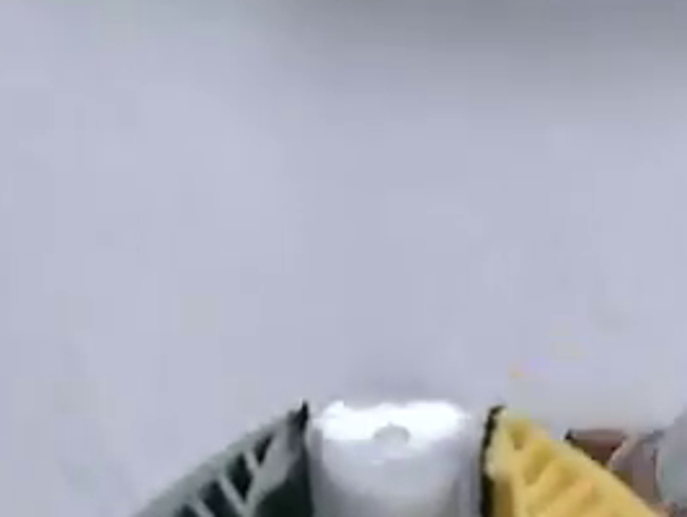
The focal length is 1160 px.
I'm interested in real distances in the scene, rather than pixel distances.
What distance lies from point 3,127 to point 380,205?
15.9 cm

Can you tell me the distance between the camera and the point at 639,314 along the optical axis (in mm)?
442

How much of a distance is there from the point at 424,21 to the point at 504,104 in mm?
57

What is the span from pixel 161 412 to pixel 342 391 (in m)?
0.065

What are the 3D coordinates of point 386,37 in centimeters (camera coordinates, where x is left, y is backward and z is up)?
(-1.9, -51.7, 9.8)

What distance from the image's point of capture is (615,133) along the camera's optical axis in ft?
1.602

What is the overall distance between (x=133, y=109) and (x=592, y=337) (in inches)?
8.38

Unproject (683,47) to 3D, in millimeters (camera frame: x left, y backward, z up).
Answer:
(-152, -512, 94)

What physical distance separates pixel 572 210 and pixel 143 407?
0.606 ft

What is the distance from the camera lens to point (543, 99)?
498 millimetres

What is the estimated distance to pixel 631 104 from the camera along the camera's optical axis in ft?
1.629

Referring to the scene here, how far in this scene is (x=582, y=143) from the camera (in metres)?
0.486

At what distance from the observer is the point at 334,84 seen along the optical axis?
503 mm

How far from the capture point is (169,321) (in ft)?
1.446

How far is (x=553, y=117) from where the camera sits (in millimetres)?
492

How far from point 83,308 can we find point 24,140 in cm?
8.6

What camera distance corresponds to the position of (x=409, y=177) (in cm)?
47.6

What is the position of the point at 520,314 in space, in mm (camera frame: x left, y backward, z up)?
(-68, -442, -21)
